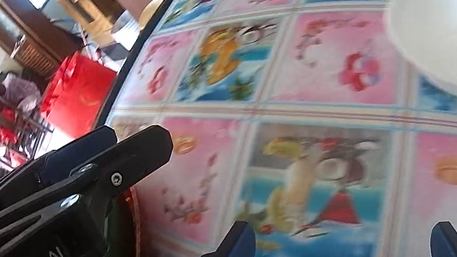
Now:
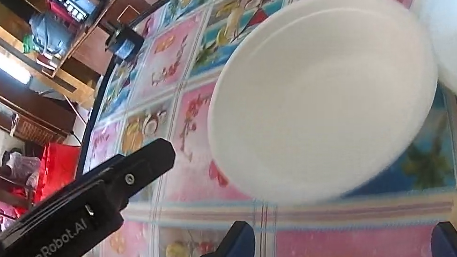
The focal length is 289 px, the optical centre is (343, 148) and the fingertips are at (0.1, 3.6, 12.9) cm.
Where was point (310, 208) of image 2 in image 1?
[451, 117]
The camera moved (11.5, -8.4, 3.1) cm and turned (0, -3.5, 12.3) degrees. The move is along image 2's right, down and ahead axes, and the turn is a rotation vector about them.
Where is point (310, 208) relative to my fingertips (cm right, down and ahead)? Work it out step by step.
In image 1: (451, 117)
Lens distortion: small
With the camera's turn undone = (451, 117) rotated by (0, 3.5, -12.3) degrees = (462, 91)
Shift in x = 462 - 310 = 152 px
Pixels from centre = 462 - 343 = 119 px
Depth = (focal length × move right - pixels from centre × move ahead) / shift = (289 × 11.5 - 119 × 3.1) / 152 = (3323.5 - 368.9) / 152 = 2954.6 / 152 = 19.4 cm
Right of the camera = (x - centre x) × depth / focal length = (310 - 343) × 19.4 / 289 = -2.2 cm
Down from the camera = (y - centre y) × depth / focal length = (208 - 148) × 19.4 / 289 = 4.0 cm
Offset = (right, down, depth) - fingertips = (-2.2, 4.0, 19.4) - (0.1, 3.6, 12.9) = (-2.3, 0.4, 6.5) cm
Would the fingertips close on that exact spot? no
